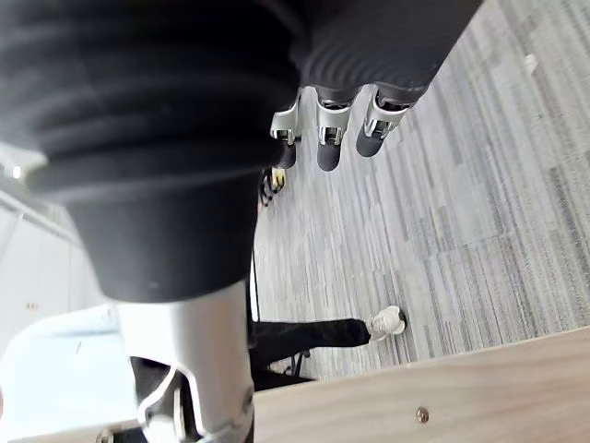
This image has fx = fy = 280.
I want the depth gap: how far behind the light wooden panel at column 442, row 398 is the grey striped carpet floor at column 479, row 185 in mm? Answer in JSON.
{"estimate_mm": 566}
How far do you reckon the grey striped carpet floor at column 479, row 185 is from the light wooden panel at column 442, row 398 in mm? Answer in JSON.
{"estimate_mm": 762}
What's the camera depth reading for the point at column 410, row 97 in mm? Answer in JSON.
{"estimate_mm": 103}
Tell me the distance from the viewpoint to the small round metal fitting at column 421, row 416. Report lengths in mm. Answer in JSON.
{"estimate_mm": 224}
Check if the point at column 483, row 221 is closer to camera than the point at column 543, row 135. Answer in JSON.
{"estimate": false}
